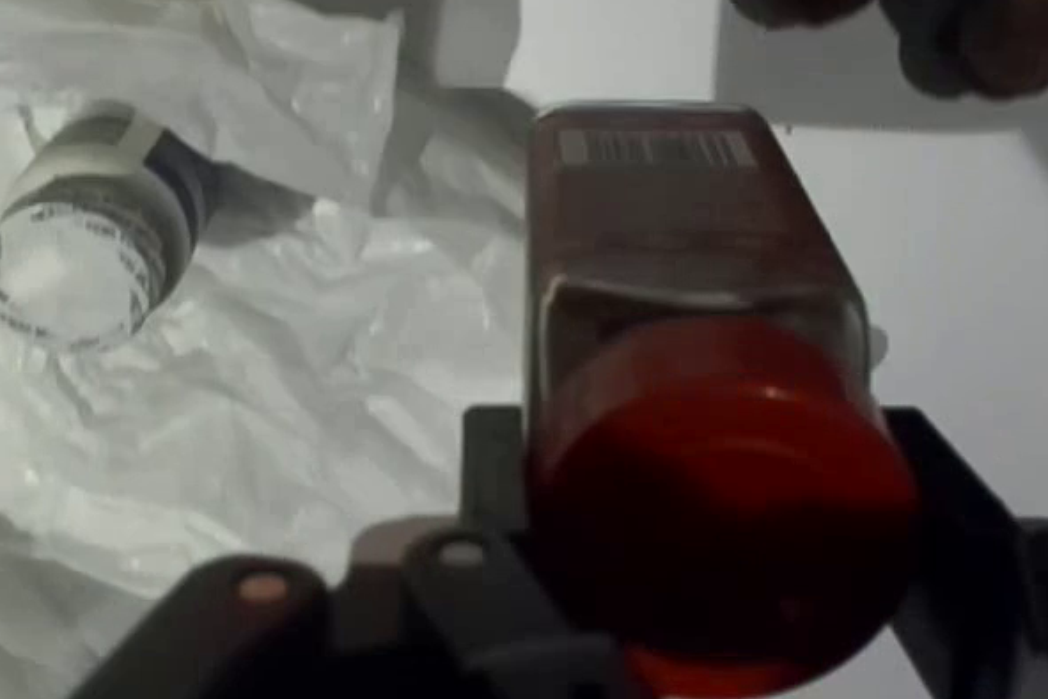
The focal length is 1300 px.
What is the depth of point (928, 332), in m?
0.387
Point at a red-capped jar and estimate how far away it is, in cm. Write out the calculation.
Pixel: (726, 499)
Edges: (527, 401), (873, 401)
Span in pixels = 873 - 527 = 346 px
Real span ≈ 4.1 cm
Distance from the camera = focal length * real span / span in pixels = 1300 * 4.1 / 346 = 15.4 cm
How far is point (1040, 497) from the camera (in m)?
0.414
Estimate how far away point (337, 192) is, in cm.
30.1
